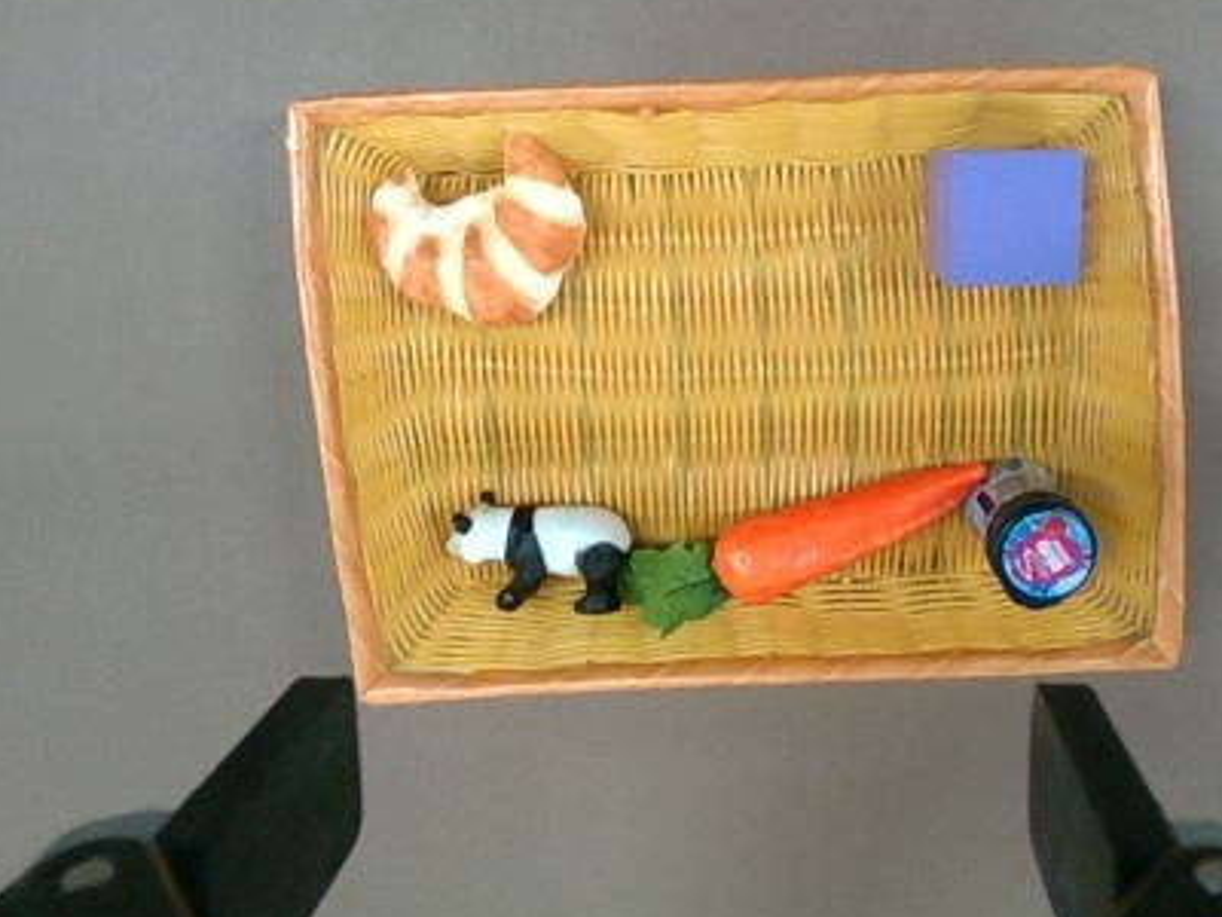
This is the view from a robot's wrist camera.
### Which way would a fan aimed from the carrot at the small bottle located at (1040, 539) push the air, right or left as seen by the camera?
right

### Compared with panning left, does panning the camera right carry more or less chance of the carrot blocking the middle of the view?
more

### In a copy of this image mirrored left-to-right, is the croissant to the right or left of the cube located at (1006, 206)?
right

### Counting pixel columns from the left edge, does the cube located at (1006, 206) come before the middle column?
no

### Is it a mistake to try to cover the tray located at (746, 349) with a cloth cut exactly to the outline of the cube located at (1006, 206)?
yes

